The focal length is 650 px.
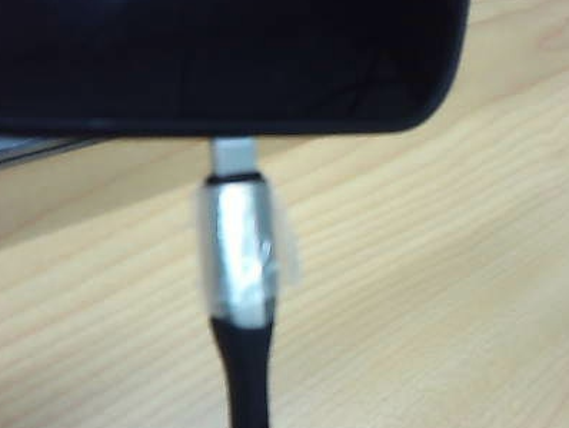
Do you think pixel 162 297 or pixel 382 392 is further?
pixel 382 392

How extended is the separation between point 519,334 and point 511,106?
11.2 cm

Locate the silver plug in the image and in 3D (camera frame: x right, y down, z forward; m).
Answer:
(240, 246), at (-0.005, 0.004, 0.078)

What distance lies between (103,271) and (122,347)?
0.067 ft

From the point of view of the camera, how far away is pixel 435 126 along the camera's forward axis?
0.886 ft

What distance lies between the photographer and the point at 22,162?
16.6 centimetres

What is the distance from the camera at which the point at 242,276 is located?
0.257 feet

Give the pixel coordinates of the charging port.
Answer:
(235, 145)

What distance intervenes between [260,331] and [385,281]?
6.06 inches

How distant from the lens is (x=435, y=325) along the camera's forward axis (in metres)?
0.235

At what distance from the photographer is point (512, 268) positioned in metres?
0.270

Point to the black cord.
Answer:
[242,378]

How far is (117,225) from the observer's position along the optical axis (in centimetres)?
18.0

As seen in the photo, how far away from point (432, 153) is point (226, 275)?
0.200m

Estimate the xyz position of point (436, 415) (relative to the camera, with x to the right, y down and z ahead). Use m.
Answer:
(0.053, 0.070, 0.222)

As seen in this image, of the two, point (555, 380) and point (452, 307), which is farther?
point (555, 380)

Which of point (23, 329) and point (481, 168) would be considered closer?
point (23, 329)

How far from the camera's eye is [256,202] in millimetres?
79

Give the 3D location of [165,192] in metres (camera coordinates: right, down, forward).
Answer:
(-0.035, -0.006, 0.191)

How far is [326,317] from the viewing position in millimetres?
209
